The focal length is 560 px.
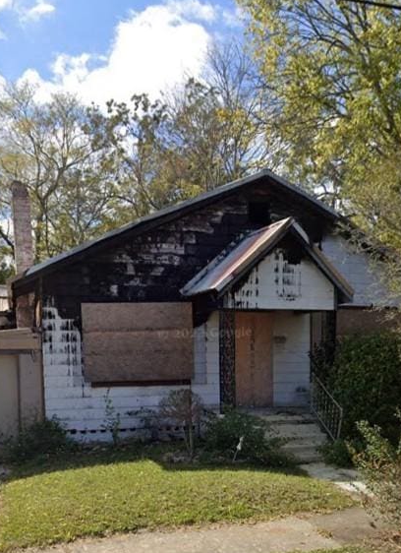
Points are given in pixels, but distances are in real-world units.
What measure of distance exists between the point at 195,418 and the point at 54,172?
2263 cm

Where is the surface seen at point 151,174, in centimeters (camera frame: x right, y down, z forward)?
(-250, -520, 2854)

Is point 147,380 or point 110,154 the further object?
point 110,154

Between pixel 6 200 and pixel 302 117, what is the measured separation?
62.7 feet

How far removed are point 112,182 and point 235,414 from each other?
22.0 m

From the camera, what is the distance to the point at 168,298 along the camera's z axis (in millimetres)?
11833

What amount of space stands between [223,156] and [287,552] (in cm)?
2137

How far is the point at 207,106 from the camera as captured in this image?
84.8 ft

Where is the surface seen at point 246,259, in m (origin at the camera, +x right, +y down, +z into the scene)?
(0.86, -0.33, 10.63)

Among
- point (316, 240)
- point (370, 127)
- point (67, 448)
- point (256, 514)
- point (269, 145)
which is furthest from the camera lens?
point (269, 145)

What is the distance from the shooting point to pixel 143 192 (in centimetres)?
2857

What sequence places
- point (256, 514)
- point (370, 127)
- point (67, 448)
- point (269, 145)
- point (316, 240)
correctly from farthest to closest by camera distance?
point (269, 145) > point (370, 127) > point (316, 240) > point (67, 448) > point (256, 514)

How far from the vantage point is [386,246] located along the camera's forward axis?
38.3 ft

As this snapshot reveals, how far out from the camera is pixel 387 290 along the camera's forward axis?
11023 millimetres

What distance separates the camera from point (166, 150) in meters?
27.5

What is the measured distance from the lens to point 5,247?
31.8 meters

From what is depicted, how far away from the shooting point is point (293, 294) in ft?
36.5

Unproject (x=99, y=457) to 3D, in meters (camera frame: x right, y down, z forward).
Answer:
(-1.82, 3.25, 10.01)

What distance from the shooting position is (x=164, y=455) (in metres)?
9.83

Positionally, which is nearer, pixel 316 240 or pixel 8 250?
pixel 316 240

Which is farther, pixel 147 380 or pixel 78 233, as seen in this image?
pixel 78 233

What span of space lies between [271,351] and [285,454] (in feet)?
10.8

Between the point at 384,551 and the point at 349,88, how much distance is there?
1418cm
